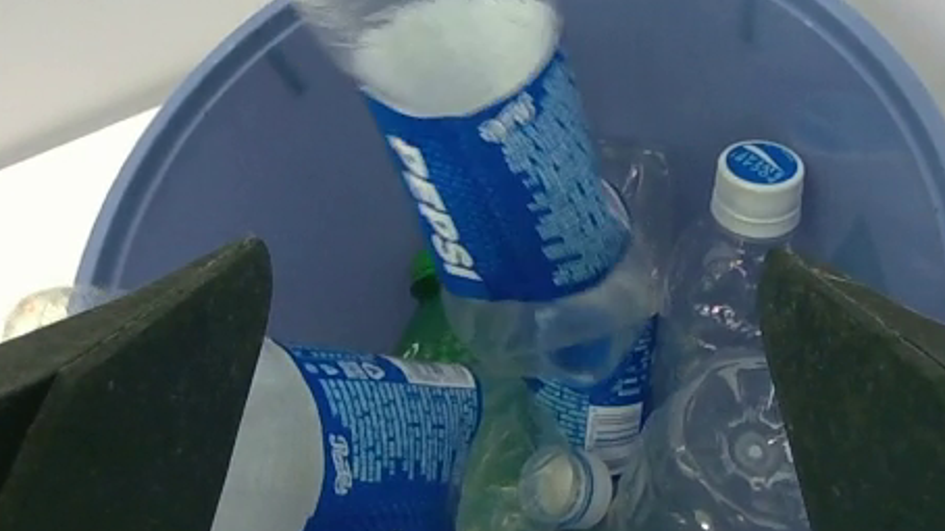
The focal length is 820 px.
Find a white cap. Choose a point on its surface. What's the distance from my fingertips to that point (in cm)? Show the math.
Where the fingertips would meet: at (514, 263), depth ≈ 14.9 cm
White cap: at (758, 173), depth ≈ 27.1 cm
Forward = object depth − fingertip depth = 27.1 − 14.9 = 12.2 cm
Right of the fingertips ≈ 7.8 cm
Down from the fingertips ≈ -1.4 cm
Total distance = √(forward² + right² + down²) = √(12.2² + 7.8² + (-1.4)²) = 14.5 cm
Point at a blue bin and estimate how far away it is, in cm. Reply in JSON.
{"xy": [704, 46], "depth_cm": 28.1}
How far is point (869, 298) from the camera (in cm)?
11.4
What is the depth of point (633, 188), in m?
0.335
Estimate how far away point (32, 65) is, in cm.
56.0
